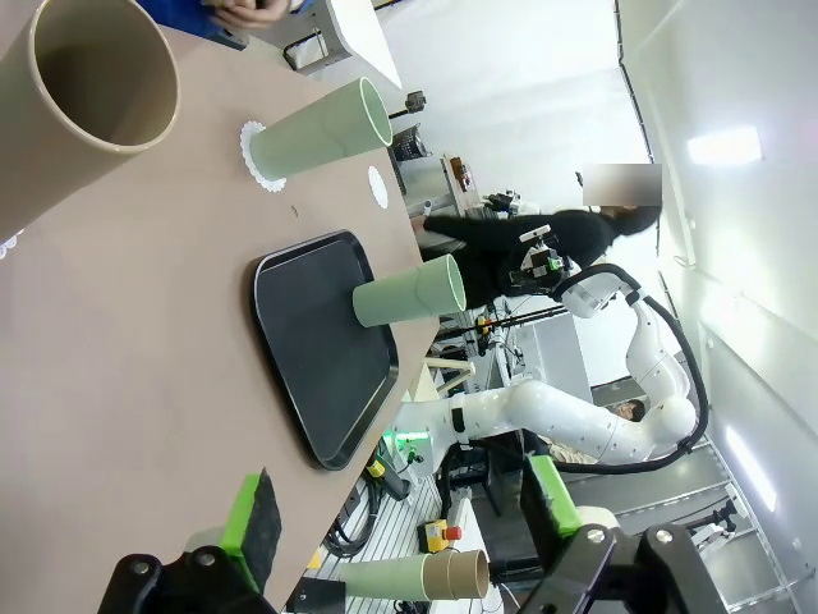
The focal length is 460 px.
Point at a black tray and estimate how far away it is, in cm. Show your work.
Position in the image: (334, 365)
Endpoints: (296, 245), (361, 438)
Apparent size = √((361 − 296)² + (438 − 245)²) = 204 px
Physical size ≈ 26.2 cm
Depth = focal length × physical size ÷ apparent size = 460 × 26.2 ÷ 204 = 59.1 cm
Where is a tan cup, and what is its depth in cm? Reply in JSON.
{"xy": [90, 79], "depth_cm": 17.7}
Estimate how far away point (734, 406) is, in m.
3.134
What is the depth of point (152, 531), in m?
0.273
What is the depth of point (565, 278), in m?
1.023
